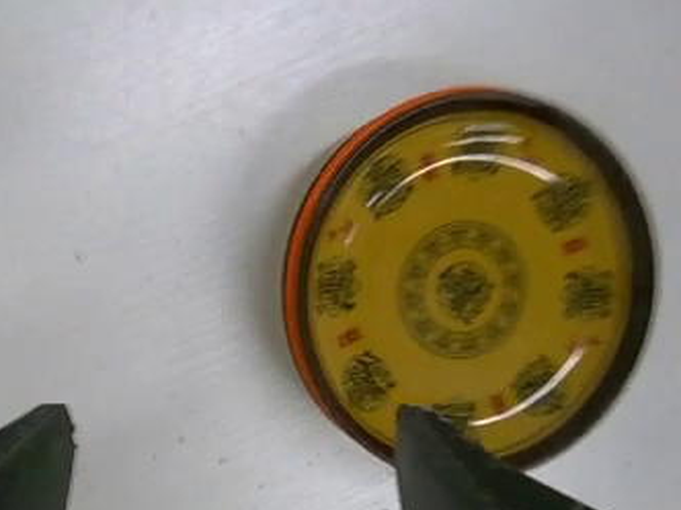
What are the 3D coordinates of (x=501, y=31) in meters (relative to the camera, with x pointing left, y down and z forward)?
(-0.065, -0.091, 0.349)

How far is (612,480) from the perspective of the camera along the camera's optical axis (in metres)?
0.38

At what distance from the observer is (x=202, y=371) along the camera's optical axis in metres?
0.32

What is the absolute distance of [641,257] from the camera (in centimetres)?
33.5

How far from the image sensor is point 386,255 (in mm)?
312

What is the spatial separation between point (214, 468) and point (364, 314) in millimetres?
90

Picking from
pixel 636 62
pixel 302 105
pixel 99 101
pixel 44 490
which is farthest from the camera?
pixel 636 62

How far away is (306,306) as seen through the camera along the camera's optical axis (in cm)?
29.3

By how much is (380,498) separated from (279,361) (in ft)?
0.26

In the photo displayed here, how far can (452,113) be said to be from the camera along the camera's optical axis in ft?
1.01

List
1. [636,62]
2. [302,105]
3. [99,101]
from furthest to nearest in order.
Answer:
[636,62] → [302,105] → [99,101]

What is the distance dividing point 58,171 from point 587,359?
0.22 m

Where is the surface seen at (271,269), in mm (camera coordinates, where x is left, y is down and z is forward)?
(28, 6, 325)

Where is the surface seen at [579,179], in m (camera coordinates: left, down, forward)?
(-0.093, -0.029, 0.330)

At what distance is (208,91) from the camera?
1.027 feet

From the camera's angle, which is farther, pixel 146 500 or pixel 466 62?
pixel 466 62

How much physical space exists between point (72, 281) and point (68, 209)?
0.03 m

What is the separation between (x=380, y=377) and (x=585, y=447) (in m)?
0.12

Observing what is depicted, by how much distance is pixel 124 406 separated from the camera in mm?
310

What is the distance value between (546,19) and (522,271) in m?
0.11

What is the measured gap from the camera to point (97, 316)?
305mm

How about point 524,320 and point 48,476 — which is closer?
point 48,476
